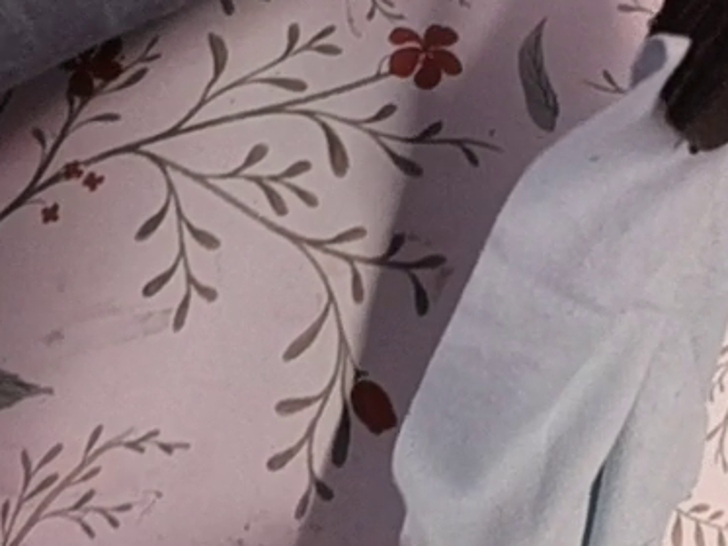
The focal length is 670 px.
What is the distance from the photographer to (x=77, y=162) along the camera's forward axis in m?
0.123

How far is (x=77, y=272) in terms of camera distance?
119mm

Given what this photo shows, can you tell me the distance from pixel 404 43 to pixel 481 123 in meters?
0.025

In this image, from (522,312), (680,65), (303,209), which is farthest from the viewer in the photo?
(303,209)

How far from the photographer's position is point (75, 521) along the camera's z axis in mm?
108

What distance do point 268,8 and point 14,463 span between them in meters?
0.107

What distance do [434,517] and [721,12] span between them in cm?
8.4

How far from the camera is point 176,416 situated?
4.57 inches

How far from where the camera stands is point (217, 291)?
12.3 cm

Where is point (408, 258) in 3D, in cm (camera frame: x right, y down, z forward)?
(0.9, -0.3, 13.2)

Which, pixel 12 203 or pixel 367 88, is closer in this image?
pixel 12 203

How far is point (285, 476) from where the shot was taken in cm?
11.7

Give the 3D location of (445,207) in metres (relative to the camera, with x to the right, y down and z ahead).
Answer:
(0.017, -0.013, 0.136)

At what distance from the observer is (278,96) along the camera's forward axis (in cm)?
13.4

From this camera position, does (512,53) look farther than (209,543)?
Yes

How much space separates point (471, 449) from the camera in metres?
0.102

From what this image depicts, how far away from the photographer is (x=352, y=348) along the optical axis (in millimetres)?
125

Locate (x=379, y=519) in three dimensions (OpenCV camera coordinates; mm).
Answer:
(2, 46, 119)

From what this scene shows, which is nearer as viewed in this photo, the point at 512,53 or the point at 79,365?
the point at 79,365

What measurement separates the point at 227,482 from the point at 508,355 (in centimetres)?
5.5

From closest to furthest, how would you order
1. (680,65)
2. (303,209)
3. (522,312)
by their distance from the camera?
(680,65) < (522,312) < (303,209)

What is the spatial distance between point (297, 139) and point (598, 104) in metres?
0.074

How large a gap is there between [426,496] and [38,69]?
0.084 meters
